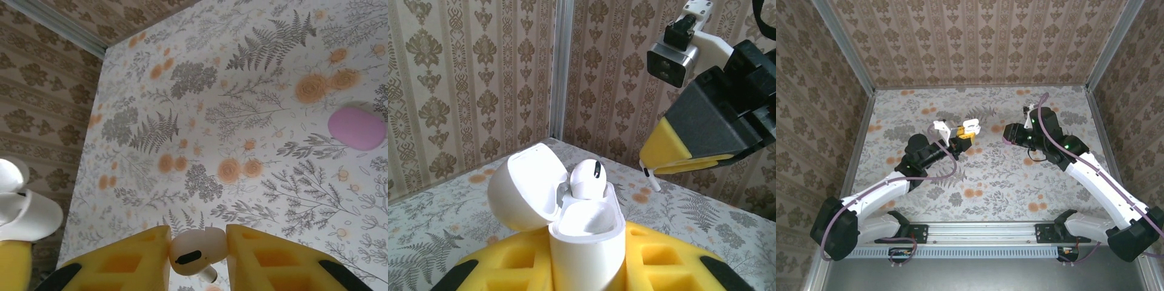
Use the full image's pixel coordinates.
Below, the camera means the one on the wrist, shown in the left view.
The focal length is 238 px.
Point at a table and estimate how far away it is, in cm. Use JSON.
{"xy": [242, 91], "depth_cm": 41.0}
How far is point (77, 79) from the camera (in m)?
0.776
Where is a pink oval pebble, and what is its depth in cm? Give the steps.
Pixel: (356, 128)
Edge pixels: (348, 145), (364, 111)
Span in the image = √((364 - 348)² + (145 - 111)²) = 38 px
Actual span ≈ 4.3 cm
Depth = focal length · actual span / span in the image = 238 · 4.3 / 38 = 26.9 cm
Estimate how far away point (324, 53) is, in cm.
34.0
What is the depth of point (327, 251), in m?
0.279
